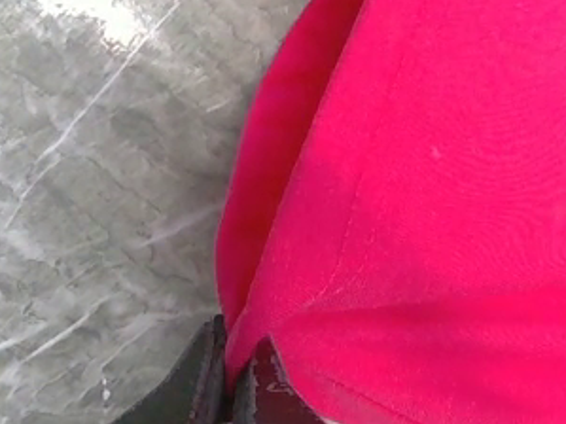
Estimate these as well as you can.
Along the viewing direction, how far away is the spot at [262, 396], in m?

Approx. 0.101 m.

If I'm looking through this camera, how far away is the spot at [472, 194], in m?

Approx. 0.219 m.

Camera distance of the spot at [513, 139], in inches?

Approx. 8.6 in.

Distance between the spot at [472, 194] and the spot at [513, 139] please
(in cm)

Approx. 2.0 cm.

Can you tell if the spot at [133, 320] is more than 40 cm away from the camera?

No.

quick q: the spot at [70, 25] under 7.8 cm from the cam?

No.

